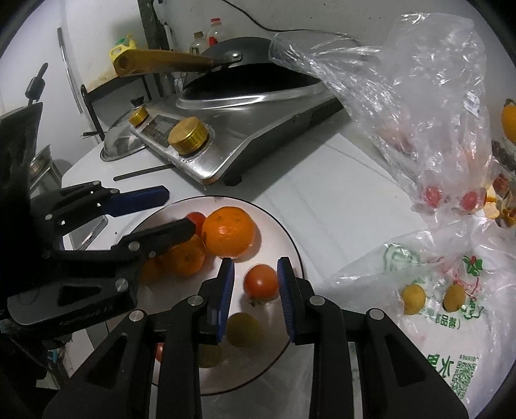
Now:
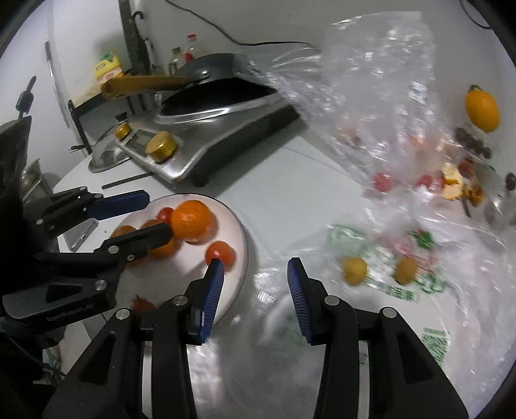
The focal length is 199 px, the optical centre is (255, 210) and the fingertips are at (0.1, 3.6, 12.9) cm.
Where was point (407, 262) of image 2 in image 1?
[457, 288]
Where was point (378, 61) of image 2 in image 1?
[439, 64]
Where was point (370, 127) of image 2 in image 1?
[426, 134]
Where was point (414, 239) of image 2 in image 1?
[465, 264]
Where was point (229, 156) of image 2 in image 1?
[265, 152]
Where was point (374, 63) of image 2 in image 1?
[436, 66]
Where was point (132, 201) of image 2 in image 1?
[151, 198]
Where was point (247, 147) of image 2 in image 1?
[284, 142]
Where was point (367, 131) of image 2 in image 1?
[423, 139]
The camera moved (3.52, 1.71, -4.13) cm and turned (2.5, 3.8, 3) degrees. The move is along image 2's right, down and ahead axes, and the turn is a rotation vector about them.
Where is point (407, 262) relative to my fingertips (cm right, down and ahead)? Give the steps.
Same point in image 1: (457, 288)
Lens distortion: too large to triangulate
Depth ~ 14.7 cm
Right of the camera ~ 15.0 cm
Down from the camera ~ 5.0 cm
Offset = (right, down, depth) - fingertips = (15.0, 5.0, 14.7) - (0.1, 3.6, 12.9) = (14.9, 1.4, 1.8) cm
Between the fingers? no
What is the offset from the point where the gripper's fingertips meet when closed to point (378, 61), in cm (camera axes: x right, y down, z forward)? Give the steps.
Same point in image 1: (439, 64)
Lens distortion: too large to triangulate
Depth ~ 15.1 cm
Right of the camera ~ 14.7 cm
Down from the camera ~ -17.9 cm
Offset = (right, down, depth) - fingertips = (14.7, -17.9, 15.1) - (0.1, 3.6, 12.9) = (14.6, -21.5, 2.2) cm
Between the fingers? no
